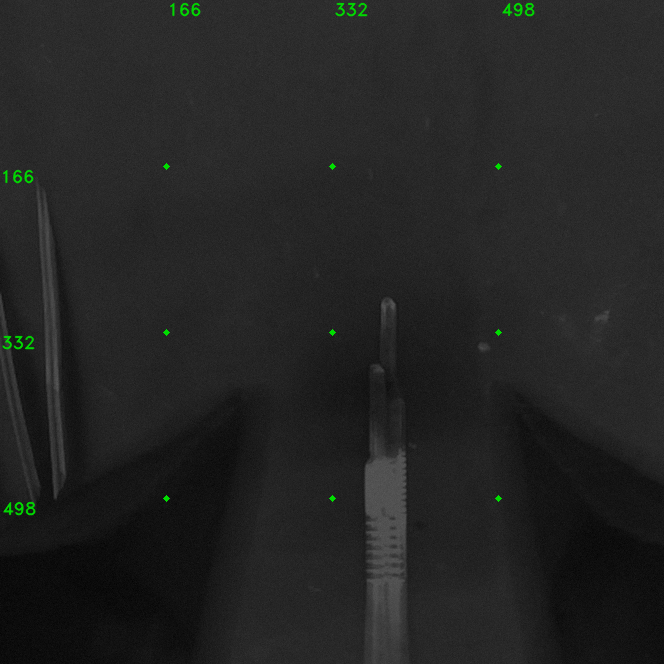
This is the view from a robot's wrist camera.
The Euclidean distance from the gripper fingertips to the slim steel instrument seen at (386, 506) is 5.6 centimeters.
